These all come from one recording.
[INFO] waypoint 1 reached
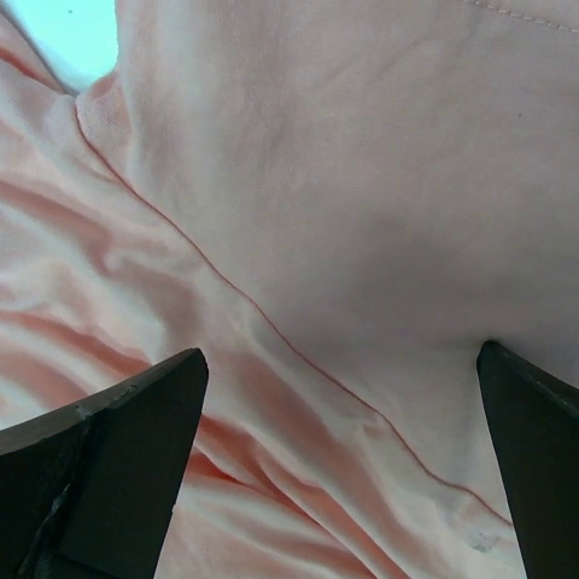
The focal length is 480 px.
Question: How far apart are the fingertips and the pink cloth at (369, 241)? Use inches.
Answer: 1.4 inches

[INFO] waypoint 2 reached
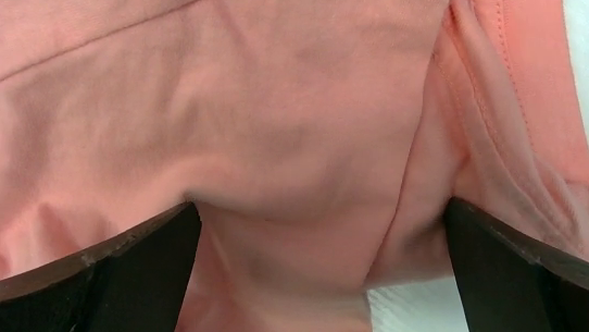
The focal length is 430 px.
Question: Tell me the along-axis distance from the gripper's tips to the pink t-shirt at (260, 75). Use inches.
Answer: 0.7 inches

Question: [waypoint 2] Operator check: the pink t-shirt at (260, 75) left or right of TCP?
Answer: left

